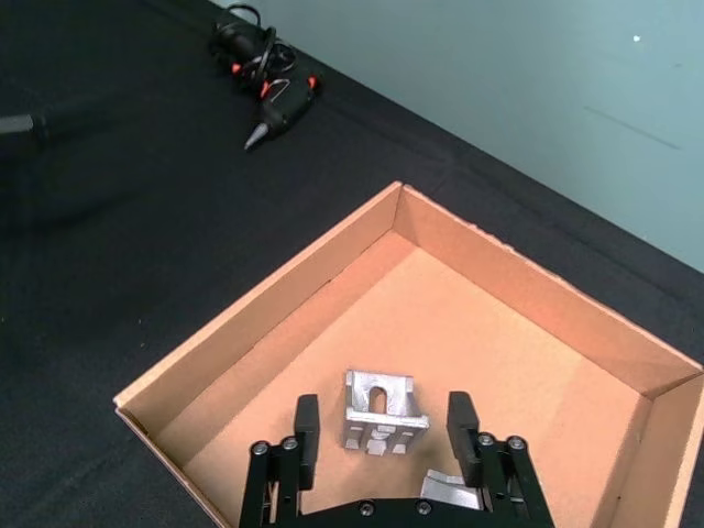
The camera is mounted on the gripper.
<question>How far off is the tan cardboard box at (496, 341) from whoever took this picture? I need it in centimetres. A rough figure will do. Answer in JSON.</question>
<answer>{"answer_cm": 26}</answer>
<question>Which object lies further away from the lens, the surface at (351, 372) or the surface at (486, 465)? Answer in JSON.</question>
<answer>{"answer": "surface at (351, 372)"}</answer>
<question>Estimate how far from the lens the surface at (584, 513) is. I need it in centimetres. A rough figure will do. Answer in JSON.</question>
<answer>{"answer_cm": 20}</answer>
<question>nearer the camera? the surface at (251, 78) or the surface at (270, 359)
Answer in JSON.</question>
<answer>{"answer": "surface at (270, 359)"}</answer>
